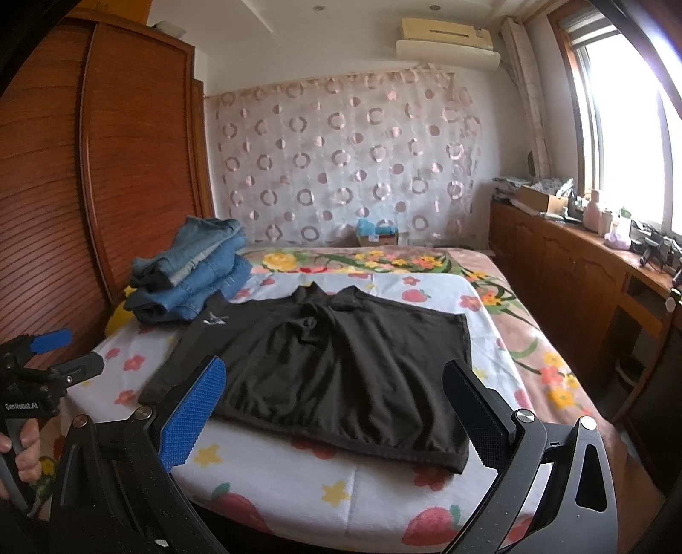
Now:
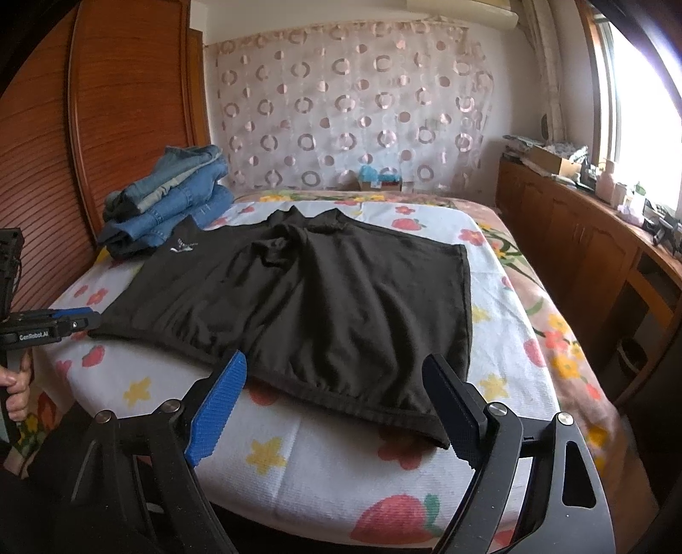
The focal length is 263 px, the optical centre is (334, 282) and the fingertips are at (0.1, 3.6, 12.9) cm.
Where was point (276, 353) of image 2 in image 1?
[330, 419]
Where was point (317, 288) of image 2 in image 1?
[353, 366]
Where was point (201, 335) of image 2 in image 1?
[261, 407]
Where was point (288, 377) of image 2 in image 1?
[342, 437]
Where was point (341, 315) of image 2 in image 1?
[375, 387]
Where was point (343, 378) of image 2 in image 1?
[384, 434]
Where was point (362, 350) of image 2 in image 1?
[395, 412]
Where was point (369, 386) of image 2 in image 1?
[404, 438]
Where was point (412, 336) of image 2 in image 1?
[430, 398]
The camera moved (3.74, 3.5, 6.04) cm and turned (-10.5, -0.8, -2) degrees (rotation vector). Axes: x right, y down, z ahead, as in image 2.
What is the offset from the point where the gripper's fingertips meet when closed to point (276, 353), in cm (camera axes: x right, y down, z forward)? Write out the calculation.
Match in image 1: (330, 419)
Lens distortion: significant, but it mostly cancels in the depth
Corrected for the turn = (330, 419) rotated by (10.5, 0.8, 2) degrees = (330, 362)
Disparity in x = 330 − 276 = 54 px
Pixels from centre = 330 − 334 = -4 px
Depth = (focal length × move right − pixels from centre × move ahead) / disparity = (263 × 3.74 − (-4) × 6.04) / 54 = (983.62 − (-24.16)) / 54 = 1007.78 / 54 = 18.7 cm
Right of the camera ≈ -4.3 cm
Down from the camera ≈ 5.3 cm
From the fingertips = (right, down, depth) − fingertips = (-4.3, 5.3, 18.7) − (0.1, 3.6, 12.9) = (-4.4, 1.7, 5.8) cm
Between the fingers? no
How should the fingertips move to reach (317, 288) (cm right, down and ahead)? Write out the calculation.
Match in image 1: (353, 366)
Lens distortion: small
Corrected for the turn = (353, 366) rotated by (10.5, 0.8, 2) degrees = (354, 316)
Disparity in x = 354 − 317 = 37 px
Pixels from centre = 354 − 334 = 20 px
Depth = (focal length × move right − pixels from centre × move ahead) / disparity = (263 × 3.74 − 20 × 6.04) / 37 = (983.62 − 120.8) / 37 = 862.82 / 37 = 23.3 cm
Right of the camera = (x − centre x) × depth / focal length = (317 − 334) × 23.3 / 263 = -1.5 cm
Down from the camera = (y − centre y) × depth / focal length = (288 − 282) × 23.3 / 263 = 0.5 cm
From the fingertips = (right, down, depth) − fingertips = (-1.5, 0.5, 23.3) − (0.1, 3.6, 12.9) = (-1.6, -3.1, 10.4) cm
Between the fingers? no
